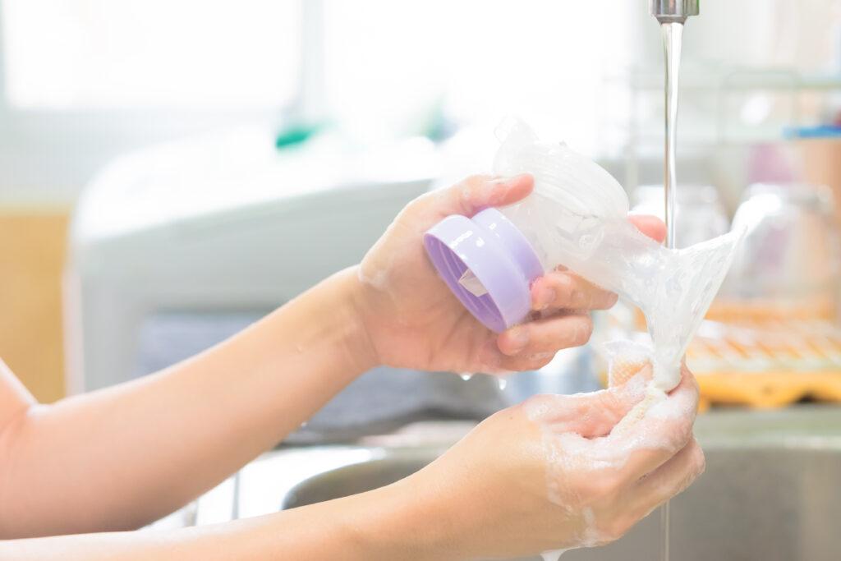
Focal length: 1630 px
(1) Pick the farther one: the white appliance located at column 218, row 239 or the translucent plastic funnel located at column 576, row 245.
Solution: It would be the white appliance.
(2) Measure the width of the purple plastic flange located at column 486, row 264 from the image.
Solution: 0.06 m wide.
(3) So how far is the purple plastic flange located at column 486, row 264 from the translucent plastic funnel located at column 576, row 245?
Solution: About 0.06 m, straight-line.
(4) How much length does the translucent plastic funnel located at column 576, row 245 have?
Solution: It comes to about 0.14 m.
